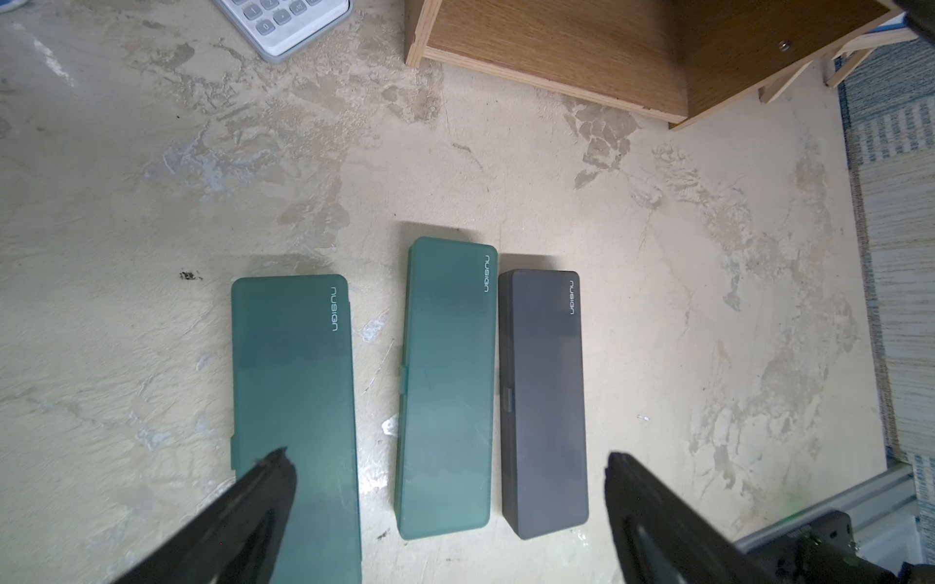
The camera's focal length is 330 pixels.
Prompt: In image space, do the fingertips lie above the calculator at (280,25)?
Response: No.

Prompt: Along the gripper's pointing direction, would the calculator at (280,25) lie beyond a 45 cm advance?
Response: no

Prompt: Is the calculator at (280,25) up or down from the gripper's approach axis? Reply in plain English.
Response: The gripper should go up.

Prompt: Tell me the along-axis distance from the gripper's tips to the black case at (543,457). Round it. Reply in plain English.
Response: The black case at (543,457) is 11 cm ahead.

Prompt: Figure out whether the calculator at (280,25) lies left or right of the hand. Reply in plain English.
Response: left

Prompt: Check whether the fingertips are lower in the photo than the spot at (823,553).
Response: No.

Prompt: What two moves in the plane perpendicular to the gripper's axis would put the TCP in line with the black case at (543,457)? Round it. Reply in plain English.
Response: You'd move 7 cm right and 14 cm down.

